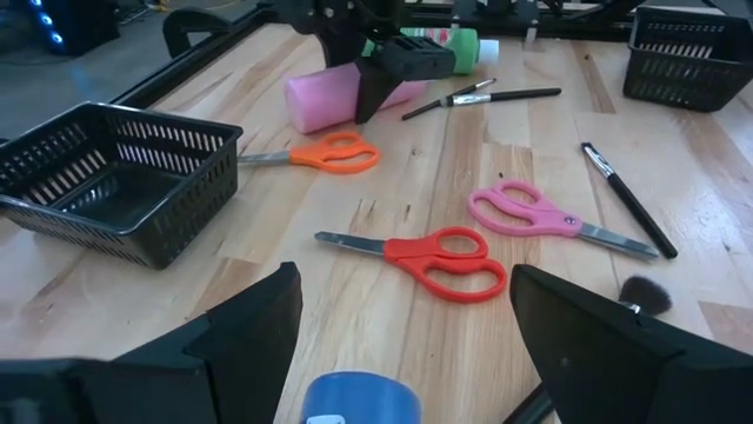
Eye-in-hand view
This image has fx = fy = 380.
Along the horizontal axis of the image, is the pink scissors at (553, 223) left or right of the orange scissors at (320, 154)? -> Right
To avoid the white cap at (490, 45), does the gripper go right or left? -> Left
On the screen, which way vertically is the white cap at (490, 45) from the pink scissors at (553, 223)? Up or down? -> Up
Is the pink scissors at (553, 223) farther from or closer to the camera than the white cap at (490, 45)? State which. -> Closer
